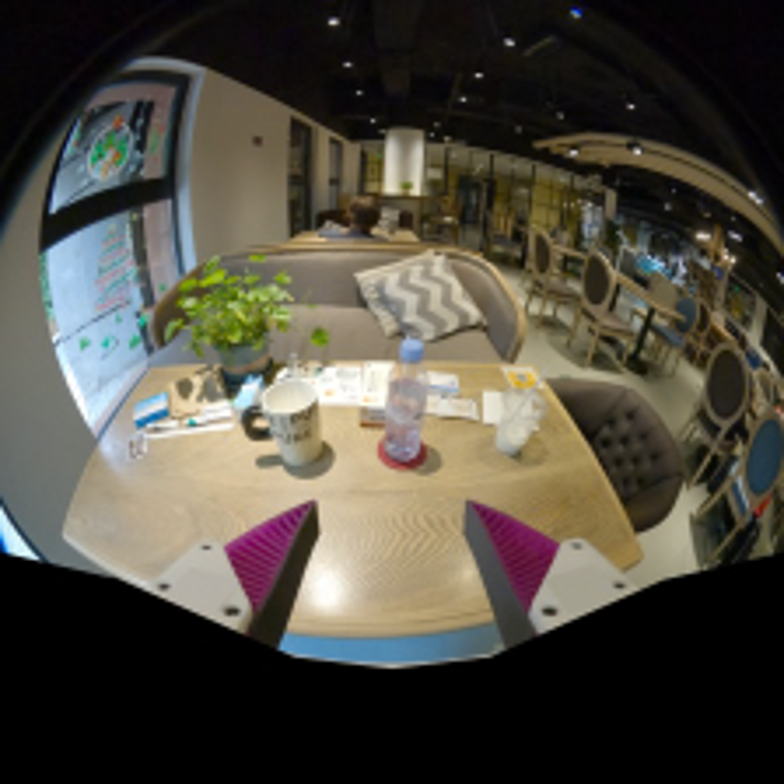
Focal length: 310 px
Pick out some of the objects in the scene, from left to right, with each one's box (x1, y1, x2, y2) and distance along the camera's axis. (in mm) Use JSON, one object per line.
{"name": "blue tissue pack", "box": [133, 392, 168, 427], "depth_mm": 535}
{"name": "gray sofa", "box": [150, 242, 525, 364], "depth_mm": 1541}
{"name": "green potted plant", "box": [164, 256, 329, 385], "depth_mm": 563}
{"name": "blue tissue pack", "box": [234, 374, 262, 410], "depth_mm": 591}
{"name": "white mug", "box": [242, 378, 322, 466], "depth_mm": 500}
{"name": "chevron pillow", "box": [374, 256, 486, 340], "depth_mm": 1342}
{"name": "clear plastic bottle", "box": [385, 340, 427, 462], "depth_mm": 436}
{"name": "white paper sheet", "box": [483, 392, 504, 424], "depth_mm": 682}
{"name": "round back chair", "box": [532, 228, 553, 280], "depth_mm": 2535}
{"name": "gray tufted chair", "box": [546, 378, 686, 532], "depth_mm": 722}
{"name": "round back chair", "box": [581, 252, 616, 318], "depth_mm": 1941}

